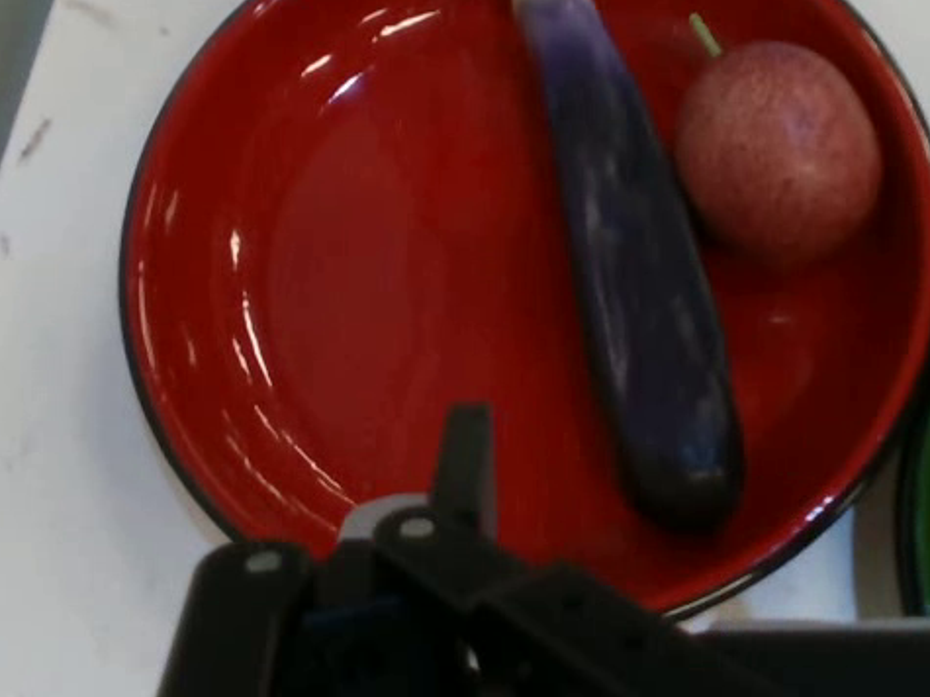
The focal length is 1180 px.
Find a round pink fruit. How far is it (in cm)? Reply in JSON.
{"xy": [776, 149], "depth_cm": 32.3}
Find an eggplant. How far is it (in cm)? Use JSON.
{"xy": [629, 267], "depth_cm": 33.4}
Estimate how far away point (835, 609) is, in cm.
32.8
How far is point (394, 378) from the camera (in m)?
0.364
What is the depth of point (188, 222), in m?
0.371
